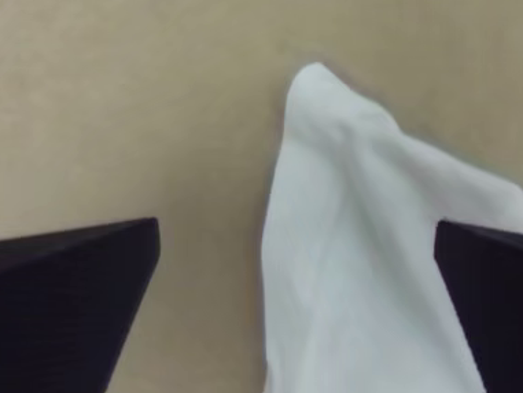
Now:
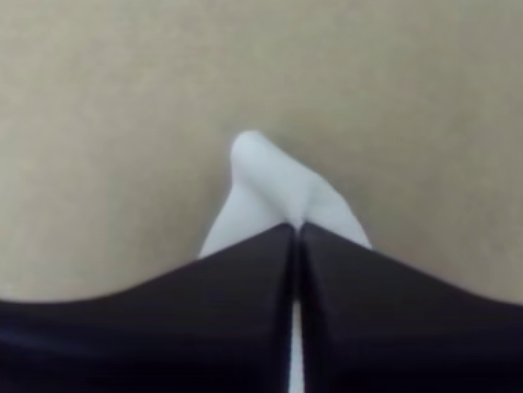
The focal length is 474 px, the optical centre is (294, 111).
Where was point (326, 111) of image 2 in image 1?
[351, 48]
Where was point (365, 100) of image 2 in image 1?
[382, 40]
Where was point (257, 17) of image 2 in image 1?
out of view
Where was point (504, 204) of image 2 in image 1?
[496, 125]
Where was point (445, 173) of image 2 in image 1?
[447, 99]
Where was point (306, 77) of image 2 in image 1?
[335, 21]
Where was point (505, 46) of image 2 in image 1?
[489, 1]
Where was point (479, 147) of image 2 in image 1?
[473, 79]
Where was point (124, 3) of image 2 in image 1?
out of view
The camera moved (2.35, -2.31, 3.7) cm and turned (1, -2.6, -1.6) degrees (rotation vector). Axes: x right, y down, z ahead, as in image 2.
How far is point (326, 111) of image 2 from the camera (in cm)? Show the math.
Same point in image 1: (351, 48)
Lens distortion: small
With the camera's turn undone = (351, 48) rotated by (-1, 2.6, 1.6) degrees = (374, 58)
Disparity in y = 58 − 111 = -53 px
Pixels from centre = 58 − 111 = -53 px
Depth = (focal length × move down − pixels from centre × move ahead) / disparity = (474 × (-2.31) − (-53) × 3.7) / (-53) = (-1094.94 − (-196.1)) / (-53) = -898.84 / (-53) = 17.0 cm
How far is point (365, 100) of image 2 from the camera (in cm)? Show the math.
Same point in image 1: (382, 40)
Lens distortion: small
With the camera's turn undone = (382, 40) rotated by (-1, 2.6, 1.6) degrees = (406, 51)
Disparity in y = 51 − 100 = -49 px
Pixels from centre = 51 − 111 = -60 px
Depth = (focal length × move down − pixels from centre × move ahead) / disparity = (474 × (-2.31) − (-60) × 3.7) / (-49) = (-1094.94 − (-222)) / (-49) = -872.94 / (-49) = 17.8 cm
